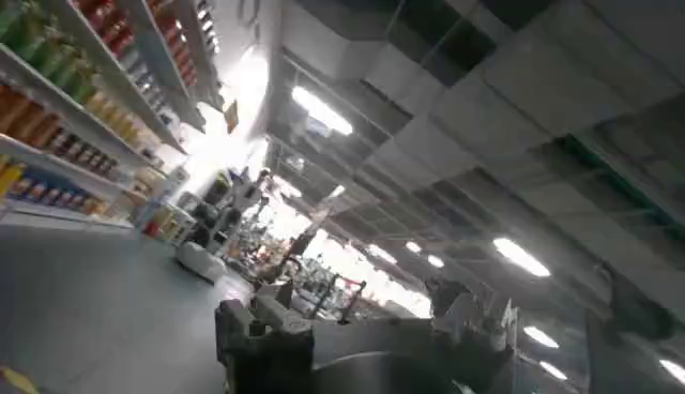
How far off is the spot at (325, 65) from whoever took this picture?
Options: 16.1 m | 5.3 m | 3.1 m | 9.3 m
5.3 m
How far from the camera would you say the spot at (61, 59) is?
Options: 1.6 m | 4.2 m | 2.6 m
1.6 m
From where this photo was taken, how far away is the spot at (638, 311)?
Options: 0.5 m | 2.0 m | 0.3 m | 1.1 m
1.1 m
please estimate depth for the spot at (184, 261)
Options: 7.1 m | 4.4 m
4.4 m
dist the spot at (61, 59) to the spot at (325, 65)?
Options: 1.1 m | 4.1 m | 2.1 m
4.1 m
